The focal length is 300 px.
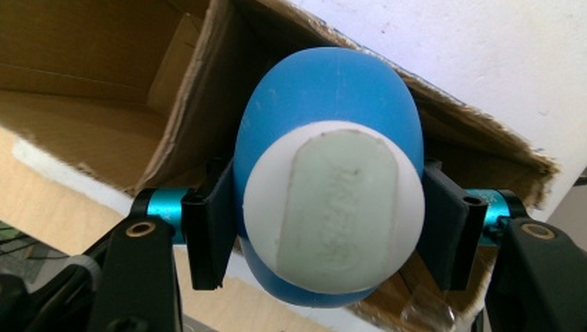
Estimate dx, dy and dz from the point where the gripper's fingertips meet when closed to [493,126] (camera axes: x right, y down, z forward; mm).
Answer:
(68, -23, 2)

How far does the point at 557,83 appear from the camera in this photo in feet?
0.854

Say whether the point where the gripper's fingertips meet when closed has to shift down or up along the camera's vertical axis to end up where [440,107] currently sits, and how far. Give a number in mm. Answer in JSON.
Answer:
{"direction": "up", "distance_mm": 31}

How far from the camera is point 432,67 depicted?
0.871ft

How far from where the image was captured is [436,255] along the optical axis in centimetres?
8.5

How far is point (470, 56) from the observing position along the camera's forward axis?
0.262 meters

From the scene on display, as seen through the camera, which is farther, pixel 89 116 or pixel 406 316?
pixel 89 116

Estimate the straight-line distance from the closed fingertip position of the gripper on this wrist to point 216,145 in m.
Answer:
0.121

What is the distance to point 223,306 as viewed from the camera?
1.127 ft

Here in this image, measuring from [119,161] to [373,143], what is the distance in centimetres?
13.7

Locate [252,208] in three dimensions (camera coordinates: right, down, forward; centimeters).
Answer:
(-1.0, 1.0, 7.2)

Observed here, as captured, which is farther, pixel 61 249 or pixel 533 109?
pixel 61 249

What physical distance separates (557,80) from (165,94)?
35.4 cm

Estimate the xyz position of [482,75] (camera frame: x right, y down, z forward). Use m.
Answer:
(0.167, -0.080, 0.264)

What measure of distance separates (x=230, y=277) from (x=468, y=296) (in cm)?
25.4

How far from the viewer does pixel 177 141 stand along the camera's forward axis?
13.1 centimetres

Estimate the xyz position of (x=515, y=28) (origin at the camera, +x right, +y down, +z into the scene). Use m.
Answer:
(0.190, -0.118, 0.255)

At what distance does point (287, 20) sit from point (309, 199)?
0.275 feet

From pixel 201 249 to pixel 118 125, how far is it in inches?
6.29

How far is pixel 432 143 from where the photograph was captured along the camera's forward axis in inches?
9.29

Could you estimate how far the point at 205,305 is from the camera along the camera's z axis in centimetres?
34.5

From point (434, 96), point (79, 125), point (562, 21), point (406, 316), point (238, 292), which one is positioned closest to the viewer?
point (434, 96)

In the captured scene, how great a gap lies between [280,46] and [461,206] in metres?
0.153

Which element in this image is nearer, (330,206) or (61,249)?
(330,206)

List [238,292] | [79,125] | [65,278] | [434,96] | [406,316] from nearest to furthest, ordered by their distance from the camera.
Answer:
1. [65,278]
2. [434,96]
3. [406,316]
4. [79,125]
5. [238,292]

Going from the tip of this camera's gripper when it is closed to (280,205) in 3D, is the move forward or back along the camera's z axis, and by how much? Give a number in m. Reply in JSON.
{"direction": "back", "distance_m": 0.044}

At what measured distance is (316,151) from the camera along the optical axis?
67 mm
